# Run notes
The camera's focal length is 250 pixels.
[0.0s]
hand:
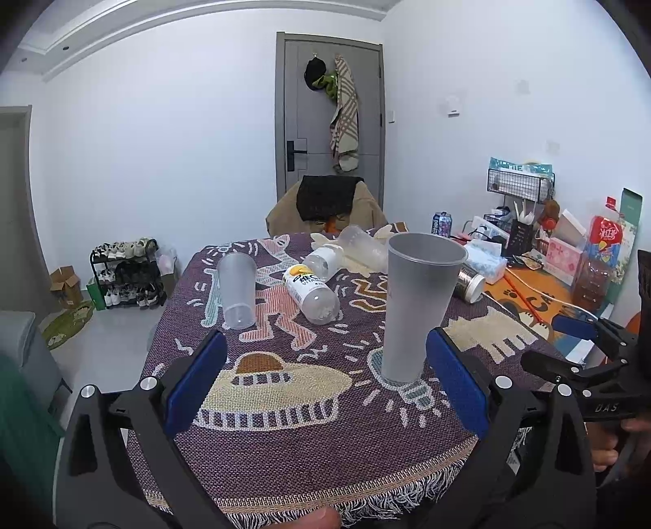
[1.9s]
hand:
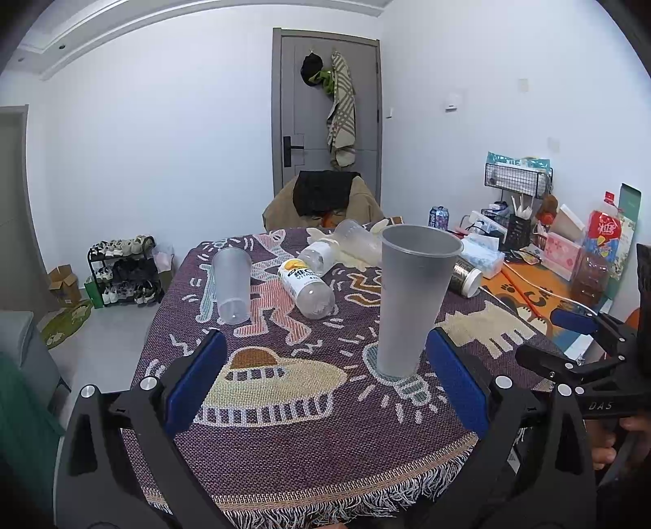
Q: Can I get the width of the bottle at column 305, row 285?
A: 5.6 centimeters
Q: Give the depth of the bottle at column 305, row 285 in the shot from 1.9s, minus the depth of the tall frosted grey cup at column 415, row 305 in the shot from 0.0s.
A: 17.2 centimeters
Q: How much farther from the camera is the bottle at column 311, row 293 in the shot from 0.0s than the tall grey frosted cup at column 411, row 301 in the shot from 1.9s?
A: 17.3 centimeters
